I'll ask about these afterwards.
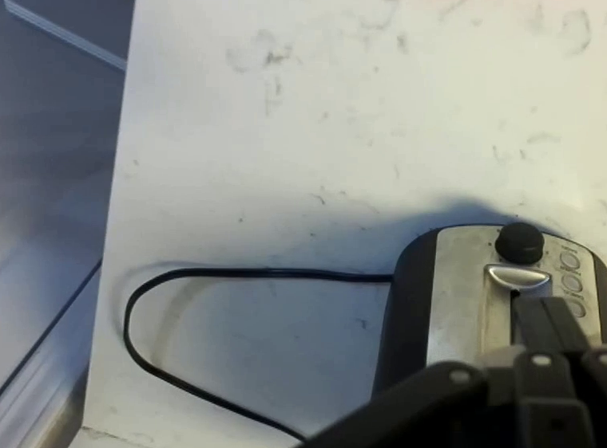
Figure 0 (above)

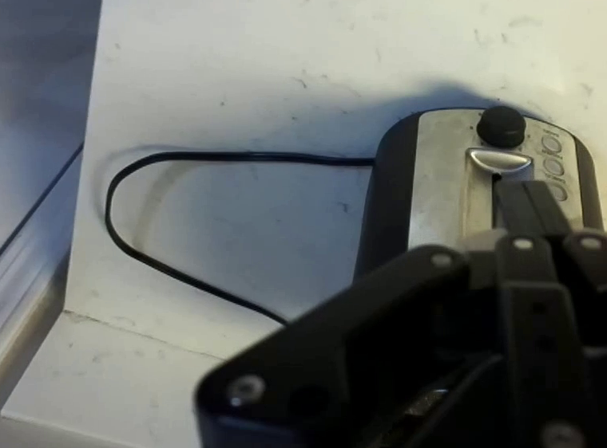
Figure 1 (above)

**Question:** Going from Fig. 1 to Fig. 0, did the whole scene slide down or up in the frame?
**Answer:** Down

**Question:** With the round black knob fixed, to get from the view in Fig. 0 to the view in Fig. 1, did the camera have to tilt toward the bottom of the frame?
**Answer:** Yes

